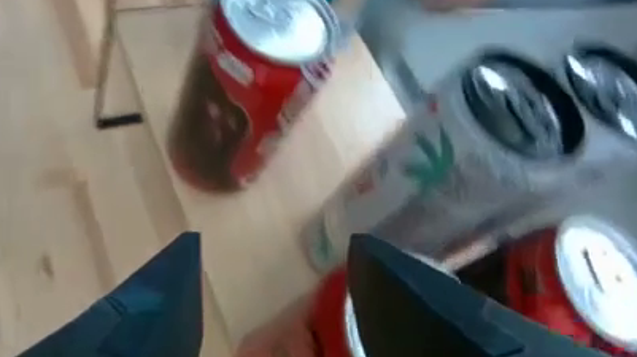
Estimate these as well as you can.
[INFO] range to the surface at column 208, row 94: 24 centimeters.
[INFO] Euclidean distance the surface at column 208, row 94 to the surface at column 502, row 122: 13 centimeters.
[INFO] Distance (the surface at column 458, row 48, the surface at column 115, row 172): 202 centimeters.
[INFO] the surface at column 567, row 140 vs the surface at column 115, row 172 nearer: The surface at column 567, row 140.
[INFO] farther from lens, the surface at column 229, row 338 or the surface at column 510, row 287: The surface at column 229, row 338.
[INFO] measured depth of the surface at column 458, row 48: 224 centimeters.
[INFO] line length the surface at column 510, row 287 to the surface at column 229, row 338: 14 centimeters.
